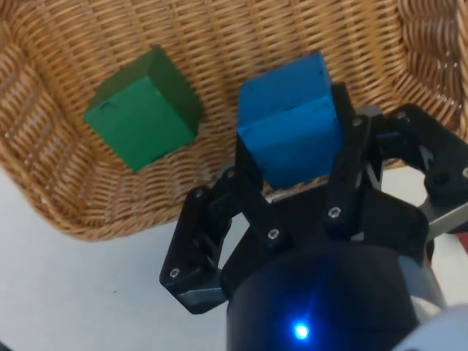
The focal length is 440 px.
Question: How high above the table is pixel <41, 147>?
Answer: ~4.3 cm

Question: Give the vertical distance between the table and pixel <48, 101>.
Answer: ~1.9 cm

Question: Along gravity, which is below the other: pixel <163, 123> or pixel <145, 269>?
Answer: pixel <145, 269>

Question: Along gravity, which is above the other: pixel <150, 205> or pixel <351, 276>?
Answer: pixel <351, 276>

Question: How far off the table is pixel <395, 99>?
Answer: ~2.1 cm

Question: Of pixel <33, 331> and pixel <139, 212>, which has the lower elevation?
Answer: pixel <33, 331>

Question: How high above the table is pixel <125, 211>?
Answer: ~5.5 cm

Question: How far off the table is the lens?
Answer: ~30.1 cm

